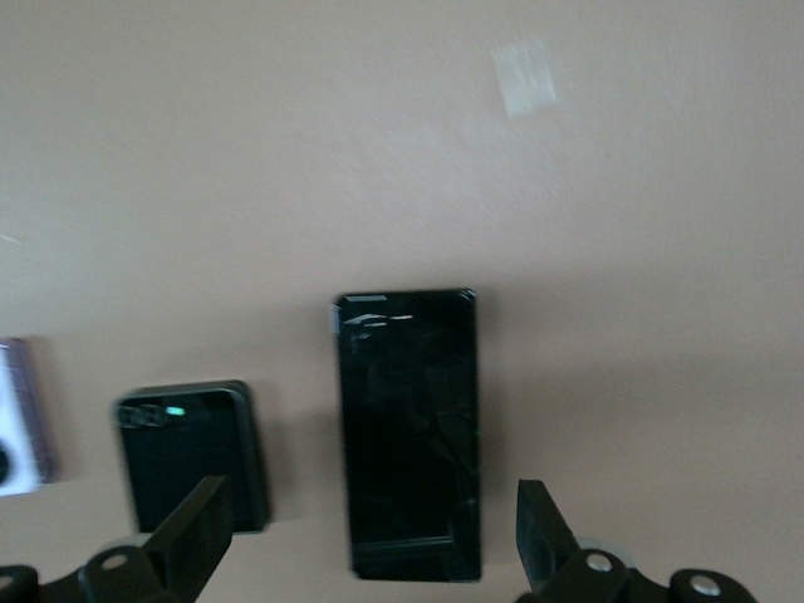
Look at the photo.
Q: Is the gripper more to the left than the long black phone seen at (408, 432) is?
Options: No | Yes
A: Yes
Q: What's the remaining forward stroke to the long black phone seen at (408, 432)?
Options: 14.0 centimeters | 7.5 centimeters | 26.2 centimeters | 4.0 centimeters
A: 7.5 centimeters
